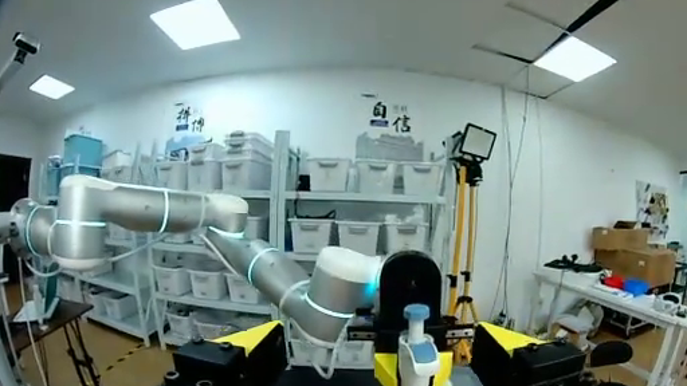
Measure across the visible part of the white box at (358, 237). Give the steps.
Real size ≈ 25.1 cm
Edges: (338, 235), (377, 239)
Size in the image = √((377 − 338)² + (239 − 235)²) = 39 px
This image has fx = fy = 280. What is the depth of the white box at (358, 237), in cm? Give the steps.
Depth = focal length × real size / size in the image = 280 × 25.1 / 39 = 180.2 cm
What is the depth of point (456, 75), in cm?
243.2
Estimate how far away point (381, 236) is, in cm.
195.3
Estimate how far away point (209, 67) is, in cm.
207.5
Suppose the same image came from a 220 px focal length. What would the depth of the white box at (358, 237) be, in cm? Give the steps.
Depth = focal length × real size / size in the image = 220 × 25.1 / 39 = 141.6 cm
